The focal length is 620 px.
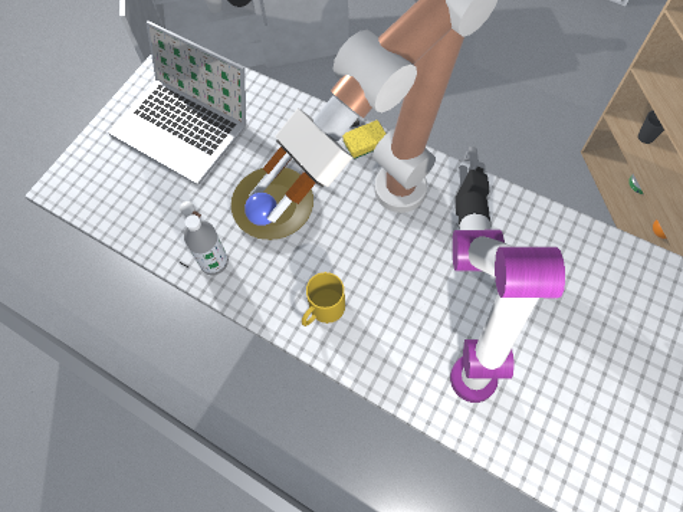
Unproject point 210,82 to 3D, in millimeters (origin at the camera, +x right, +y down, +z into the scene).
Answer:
(-330, -436, 1504)

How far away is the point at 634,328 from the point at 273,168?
2.732 feet

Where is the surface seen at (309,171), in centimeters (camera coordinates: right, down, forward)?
(-5.2, -13.7, 99.2)

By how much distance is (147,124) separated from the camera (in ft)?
5.139

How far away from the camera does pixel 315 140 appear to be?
39.38 inches

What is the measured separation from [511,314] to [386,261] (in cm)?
52.0

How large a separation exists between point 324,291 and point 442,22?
648 mm

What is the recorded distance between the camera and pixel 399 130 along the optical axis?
125.0 cm

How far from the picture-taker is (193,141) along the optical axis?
1.540m

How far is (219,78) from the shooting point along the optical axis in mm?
1474

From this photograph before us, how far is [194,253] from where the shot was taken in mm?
1304

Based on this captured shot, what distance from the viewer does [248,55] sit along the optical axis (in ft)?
8.085

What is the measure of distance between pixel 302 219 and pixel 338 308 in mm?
253

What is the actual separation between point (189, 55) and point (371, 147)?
1.664ft

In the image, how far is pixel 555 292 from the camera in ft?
2.747

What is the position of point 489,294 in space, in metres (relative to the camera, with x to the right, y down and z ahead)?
(0.318, 0.078, 1.380)

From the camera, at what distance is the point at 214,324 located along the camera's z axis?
2.038 m
